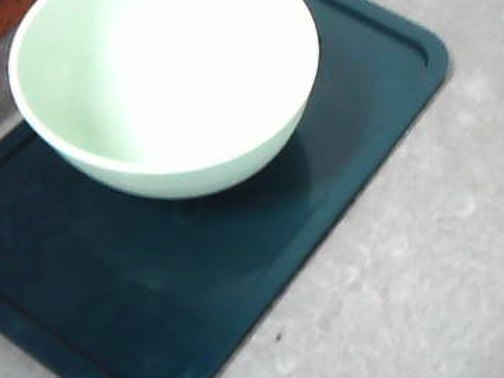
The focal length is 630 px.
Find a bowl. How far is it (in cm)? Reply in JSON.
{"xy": [164, 63], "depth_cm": 33.2}
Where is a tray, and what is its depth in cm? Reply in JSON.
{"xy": [133, 294], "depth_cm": 29.2}
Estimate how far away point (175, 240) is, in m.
0.306
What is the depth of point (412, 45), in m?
0.367
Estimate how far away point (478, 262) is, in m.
0.310
